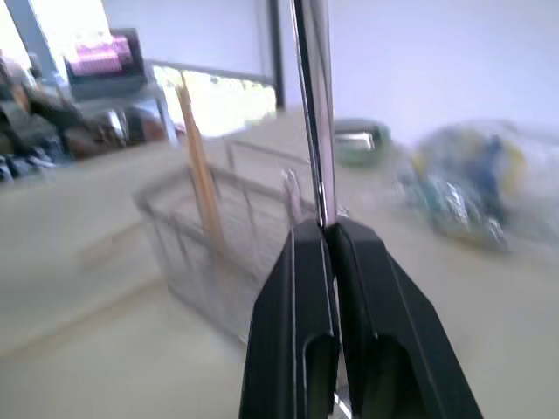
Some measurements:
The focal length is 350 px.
Taking depth into account, pixel (x=175, y=282) and pixel (x=253, y=313) are 14.0 in apart.
Pixel (x=492, y=173) has a depth from the camera of 17.1 in.
A straight line from pixel (x=314, y=305) to pixel (x=377, y=273) would be 0.6 in long.
As far as I can tell, pixel (x=315, y=269) is 2.7 in from the camera.
In camera coordinates, pixel (x=377, y=273) has a depth of 2.7 in.
